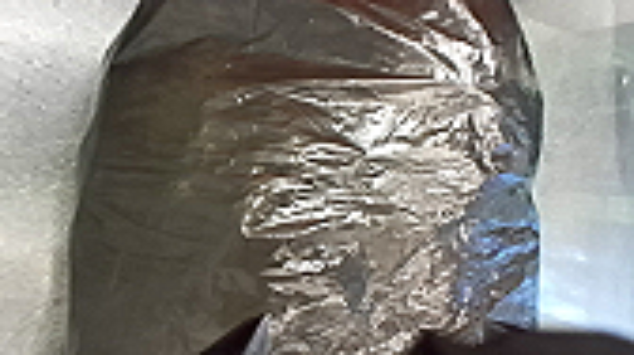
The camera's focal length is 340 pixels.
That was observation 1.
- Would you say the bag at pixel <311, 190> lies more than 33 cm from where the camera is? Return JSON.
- {"estimate": false}
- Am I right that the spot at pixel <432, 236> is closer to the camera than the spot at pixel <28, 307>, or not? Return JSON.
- {"estimate": true}
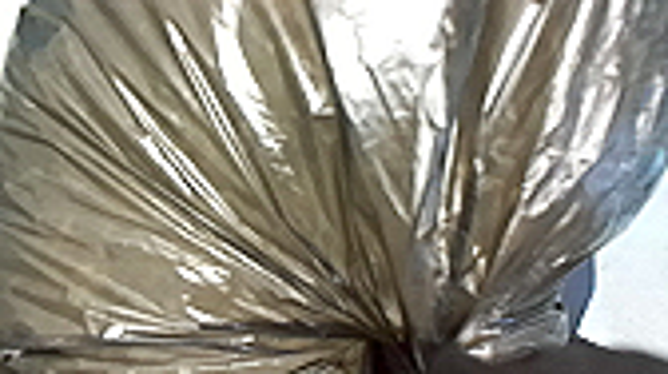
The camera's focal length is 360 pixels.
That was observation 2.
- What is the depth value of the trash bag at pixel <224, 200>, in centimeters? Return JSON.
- {"estimate_cm": 13.1}
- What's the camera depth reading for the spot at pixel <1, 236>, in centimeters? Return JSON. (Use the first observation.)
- {"estimate_cm": 20.8}
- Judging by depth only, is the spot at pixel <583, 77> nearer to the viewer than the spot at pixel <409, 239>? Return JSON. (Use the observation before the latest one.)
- {"estimate": false}
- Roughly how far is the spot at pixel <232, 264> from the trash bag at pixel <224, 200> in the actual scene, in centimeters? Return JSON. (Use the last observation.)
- {"estimate_cm": 2.3}
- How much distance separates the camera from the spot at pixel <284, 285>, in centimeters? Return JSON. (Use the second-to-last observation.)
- {"estimate_cm": 13.4}
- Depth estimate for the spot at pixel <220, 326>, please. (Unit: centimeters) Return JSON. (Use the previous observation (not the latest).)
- {"estimate_cm": 13.3}
